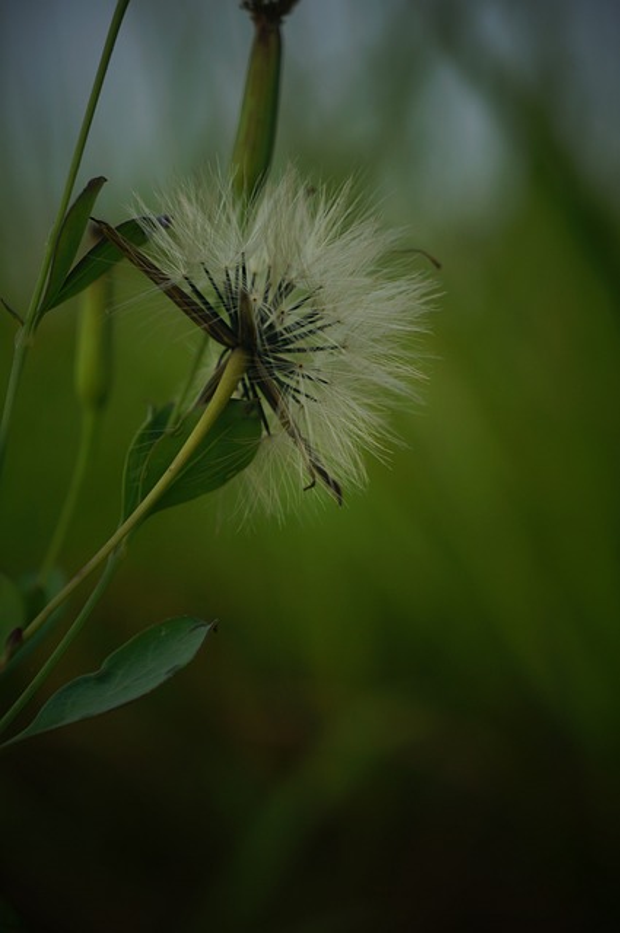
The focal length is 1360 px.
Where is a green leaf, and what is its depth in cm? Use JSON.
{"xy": [203, 462], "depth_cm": 18.2}
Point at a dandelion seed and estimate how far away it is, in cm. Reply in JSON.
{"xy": [295, 321], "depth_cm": 18.8}
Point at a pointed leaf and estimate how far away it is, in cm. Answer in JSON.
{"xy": [70, 239], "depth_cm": 17.6}
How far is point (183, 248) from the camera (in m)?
0.19
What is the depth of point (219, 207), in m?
0.19
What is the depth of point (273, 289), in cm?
18.7
